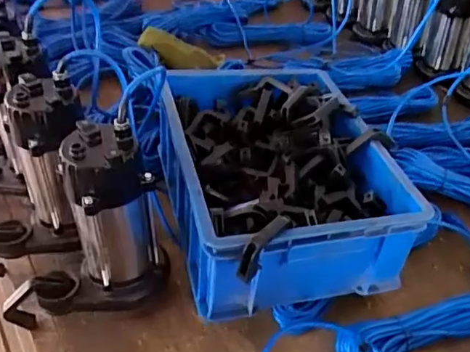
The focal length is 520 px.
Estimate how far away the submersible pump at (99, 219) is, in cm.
65.7
